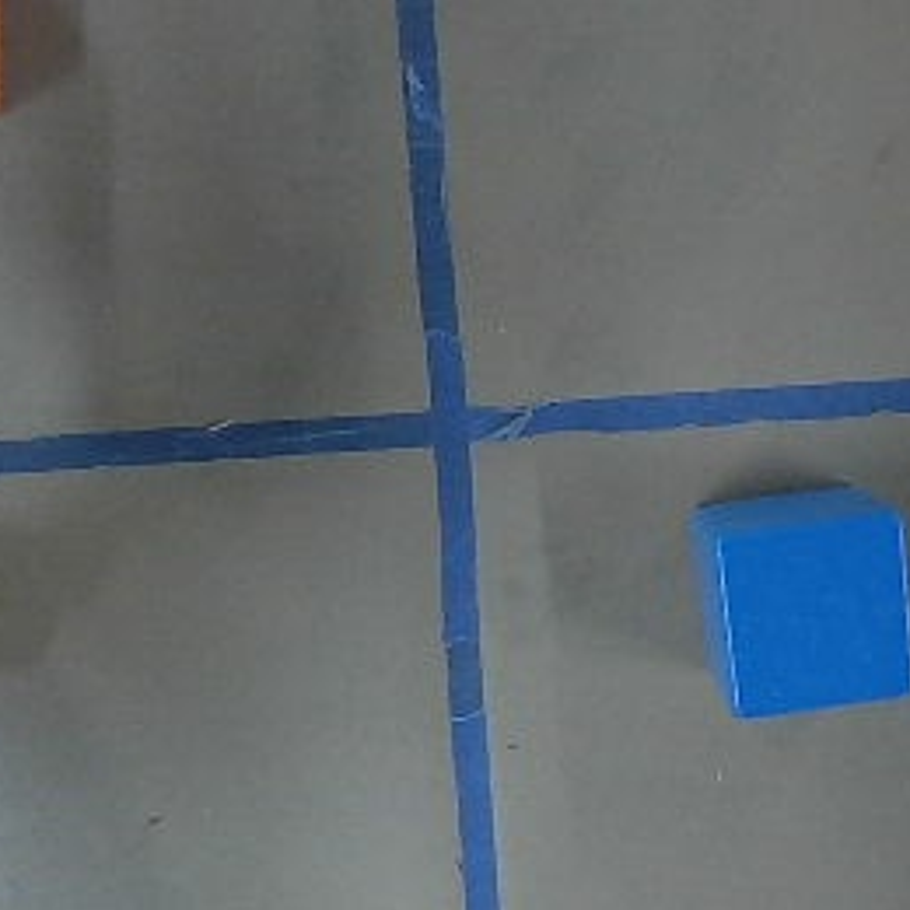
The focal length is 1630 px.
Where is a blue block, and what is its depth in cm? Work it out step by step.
Pixel: (810, 603)
Edges: (795, 490), (823, 709)
Size in the image = sqrt((823 - 795)^2 + (709 - 490)^2) = 221 px
Actual size: about 6.1 cm
Depth = focal length * actual size / size in the image = 1630 * 6.1 / 221 = 45.0 cm
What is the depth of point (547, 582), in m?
0.462
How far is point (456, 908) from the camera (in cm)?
47.9
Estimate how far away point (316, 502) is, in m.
0.456
